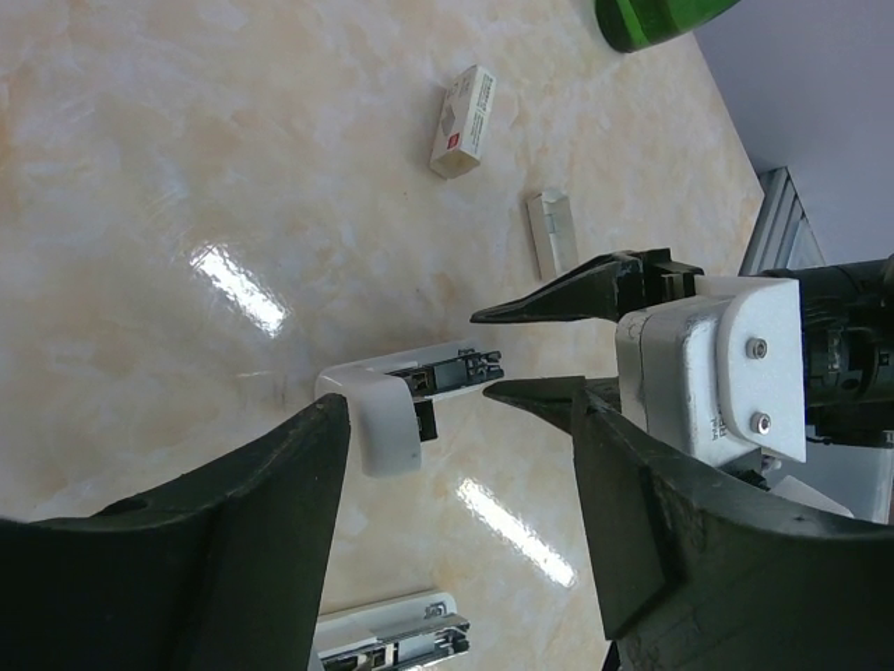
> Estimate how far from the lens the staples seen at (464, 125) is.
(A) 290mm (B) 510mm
(A) 290mm
